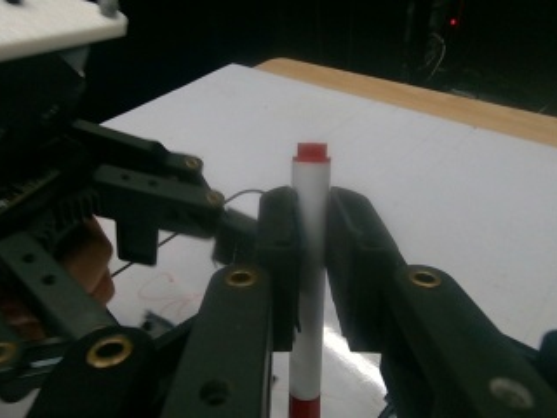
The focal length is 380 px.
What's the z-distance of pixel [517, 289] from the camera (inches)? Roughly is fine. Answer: ~9 inches
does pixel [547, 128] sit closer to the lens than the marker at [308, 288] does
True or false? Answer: false
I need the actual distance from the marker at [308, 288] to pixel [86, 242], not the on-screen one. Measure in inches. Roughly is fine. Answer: ~4 inches
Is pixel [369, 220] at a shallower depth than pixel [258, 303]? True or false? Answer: false
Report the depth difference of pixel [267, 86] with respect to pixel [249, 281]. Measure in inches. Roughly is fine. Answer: ~18 inches
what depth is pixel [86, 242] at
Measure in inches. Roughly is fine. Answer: ~6 inches
